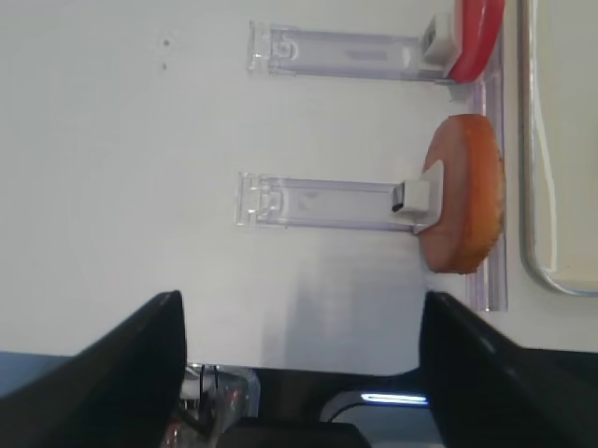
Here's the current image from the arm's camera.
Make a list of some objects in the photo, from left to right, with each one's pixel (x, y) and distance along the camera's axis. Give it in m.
- clear plastic rail: [263, 199]; 0.326 m
- clear plastic rail: [272, 49]; 0.345 m
- orange disc: [470, 224]; 0.232 m
- red disc: [481, 19]; 0.276 m
- clear plastic tray: [560, 92]; 0.343 m

